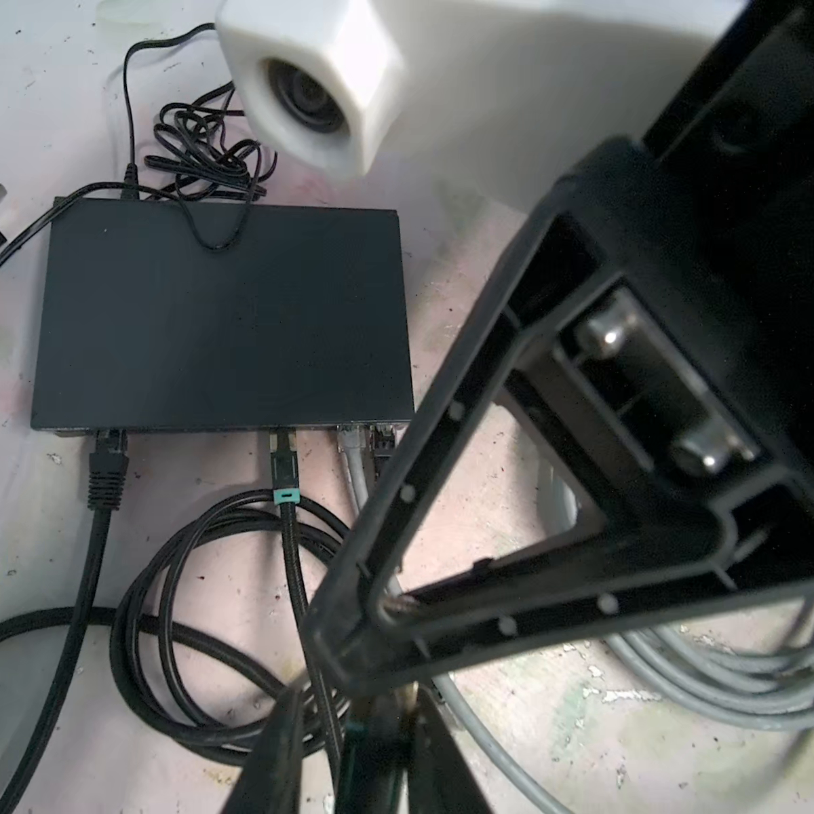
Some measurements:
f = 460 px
**Question:** In image coordinates, must the switch at pixel 222,317 move up or down to reach the teal-banded plug at pixel 282,469?
**Answer:** down

**Question:** is the switch at pixel 222,317 on the right or left of the robot hand in this shot?
**Answer:** left

**Question:** Seen from the wrist camera, is moving the black-booted plug at pixel 106,458 toward the teal-banded plug at pixel 282,469 a move to the right or to the left?
**Answer:** right

